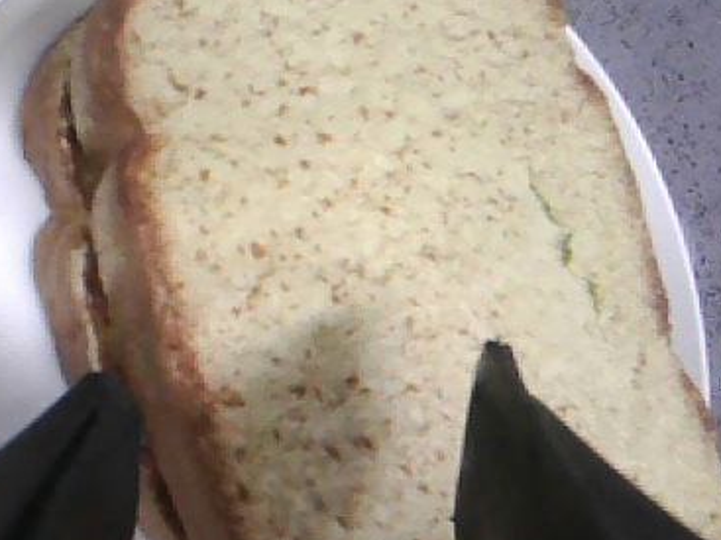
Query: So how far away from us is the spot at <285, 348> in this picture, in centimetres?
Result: 14.6 cm
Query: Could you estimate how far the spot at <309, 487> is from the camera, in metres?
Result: 0.146 m
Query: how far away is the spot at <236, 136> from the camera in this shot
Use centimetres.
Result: 14.5 cm
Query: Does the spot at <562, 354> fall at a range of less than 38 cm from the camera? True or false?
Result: true
